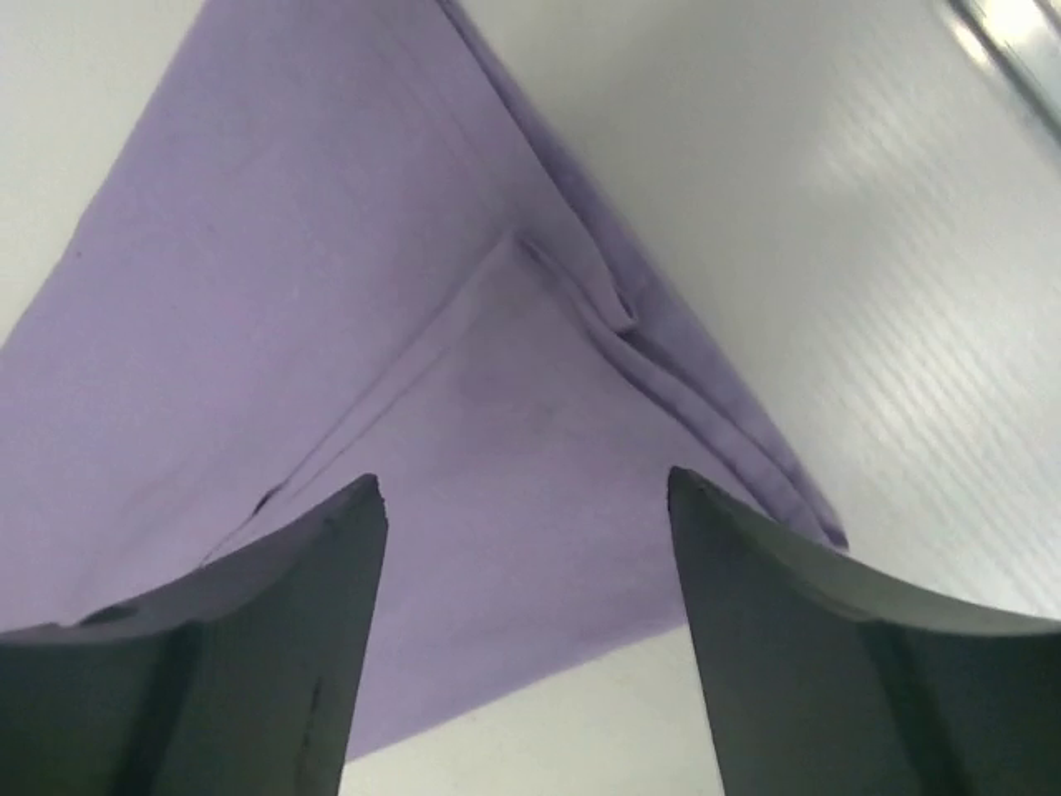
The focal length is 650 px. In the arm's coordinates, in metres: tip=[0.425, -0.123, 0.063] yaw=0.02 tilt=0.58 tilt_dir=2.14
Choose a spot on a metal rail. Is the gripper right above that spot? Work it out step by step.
Metal rail: at (1012, 40)
Where the gripper would land: (586, 398)
Gap right in the image ≈ 0.089 m
Gap up in the image ≈ 0.091 m
Image right, in the arm's axes = (cos(yaw), sin(yaw)) = (cos(0.02), sin(0.02)) = (1.000, 0.020)
Image up, in the arm's axes = (-sin(yaw), cos(yaw)) = (-0.020, 1.000)
Move = gap right × image right + gap up × image up = 0.089 × (1.000, 0.020) + 0.091 × (-0.020, 1.000) = (0.087, 0.093) m
New position = tip + move = (0.425, -0.123) + (0.087, 0.093) = (0.512, -0.030) m
Distance to move = √(0.087² + 0.093²) = 0.127 m
Lined up (within 0.02 m)? 0.127 ≥ 0.02, so no
